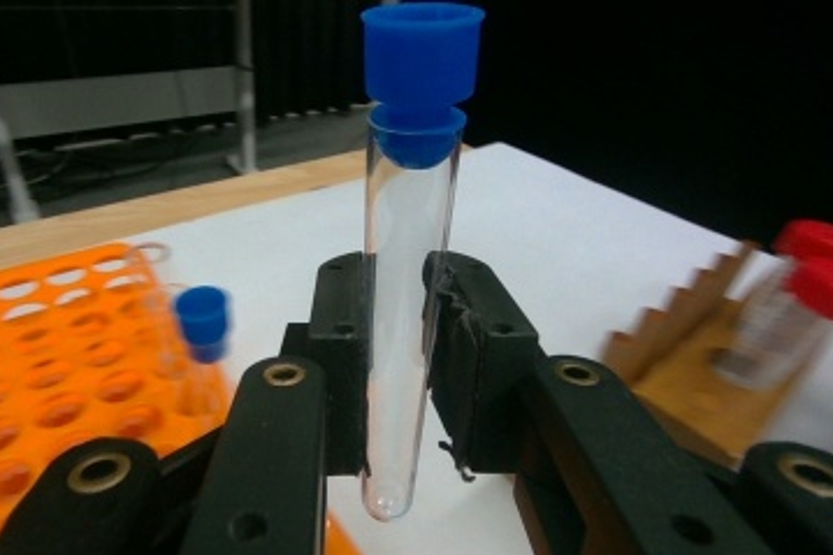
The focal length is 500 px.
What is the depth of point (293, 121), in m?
2.409
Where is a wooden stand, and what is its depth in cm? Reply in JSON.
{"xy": [713, 412], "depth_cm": 16.8}
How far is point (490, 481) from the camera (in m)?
0.236
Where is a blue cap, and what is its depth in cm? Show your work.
Pixel: (200, 303)
Edge pixels: (200, 286), (200, 361)
Size in pixels = 361 - 286 = 75 px
Physical size ~ 2.2 cm
Distance from the camera = focal length * physical size / size in pixels = 500 * 2.2 / 75 = 14.7 cm
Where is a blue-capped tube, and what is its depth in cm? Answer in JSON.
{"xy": [423, 35], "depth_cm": 5.4}
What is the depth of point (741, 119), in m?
0.826
